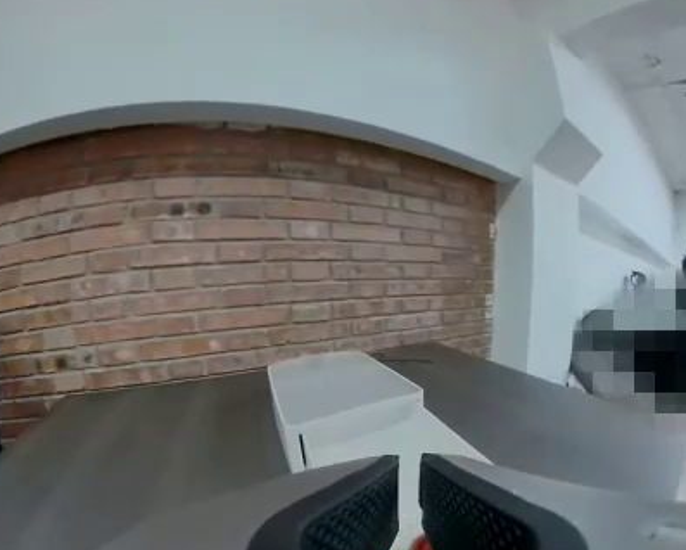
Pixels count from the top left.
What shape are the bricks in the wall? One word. Rectangular
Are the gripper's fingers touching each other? No, there is a narrow gap between the fingers.
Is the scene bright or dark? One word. Bright
Determine whether the surface at (465,187) or the surface at (184,206) is closer to the camera. the surface at (184,206)
Find the depth of the brick wall located at (211,241). 72.1 cm
How far from the camera would you say the surface at (303,327) is? 78.9 cm
